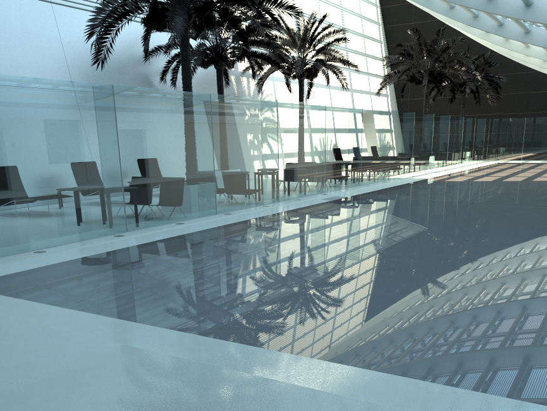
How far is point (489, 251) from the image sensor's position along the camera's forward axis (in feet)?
27.6

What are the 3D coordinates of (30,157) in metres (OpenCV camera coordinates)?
(-3.83, -0.74, 9.06)

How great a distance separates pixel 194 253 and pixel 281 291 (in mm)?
2734

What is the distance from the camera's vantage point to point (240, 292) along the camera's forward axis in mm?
6383

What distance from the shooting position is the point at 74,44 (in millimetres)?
18340

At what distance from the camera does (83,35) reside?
1874 cm

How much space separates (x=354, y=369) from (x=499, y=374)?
105 cm

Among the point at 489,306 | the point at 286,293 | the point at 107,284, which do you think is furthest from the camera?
the point at 107,284

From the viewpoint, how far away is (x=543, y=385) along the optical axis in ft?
12.2

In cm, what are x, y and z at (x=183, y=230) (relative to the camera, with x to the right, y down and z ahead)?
(-179, 49, 1114)

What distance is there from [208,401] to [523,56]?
3281cm

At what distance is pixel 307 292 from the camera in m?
6.32

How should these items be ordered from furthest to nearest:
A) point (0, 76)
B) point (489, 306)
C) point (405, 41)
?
point (405, 41)
point (0, 76)
point (489, 306)

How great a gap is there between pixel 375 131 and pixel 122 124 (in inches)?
489

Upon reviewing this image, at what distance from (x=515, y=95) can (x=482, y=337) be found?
37.3m

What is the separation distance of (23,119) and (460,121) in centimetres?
2681

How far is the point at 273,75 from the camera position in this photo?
92.8 feet

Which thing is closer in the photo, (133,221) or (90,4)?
(133,221)

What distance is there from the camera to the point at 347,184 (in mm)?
19432

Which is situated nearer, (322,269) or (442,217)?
(322,269)

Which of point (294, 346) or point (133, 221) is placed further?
point (133, 221)

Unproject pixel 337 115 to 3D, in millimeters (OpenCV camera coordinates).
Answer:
(2033, -2792, 18461)

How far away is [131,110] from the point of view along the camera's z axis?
10898 mm
